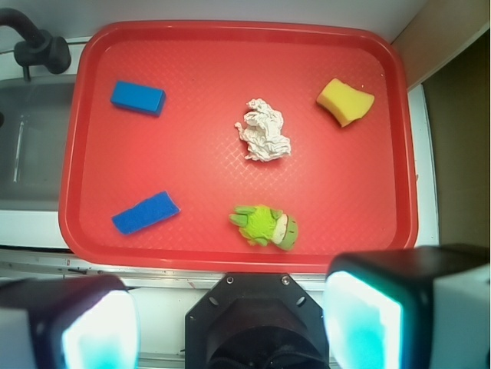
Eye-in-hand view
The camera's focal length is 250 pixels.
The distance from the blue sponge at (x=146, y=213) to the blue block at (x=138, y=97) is 14 centimetres.
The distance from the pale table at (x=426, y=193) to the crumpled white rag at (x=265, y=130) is 21 centimetres.
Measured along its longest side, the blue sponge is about 7 centimetres.
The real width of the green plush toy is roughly 4 centimetres.
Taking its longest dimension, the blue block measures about 6 centimetres.
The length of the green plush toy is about 7 centimetres.
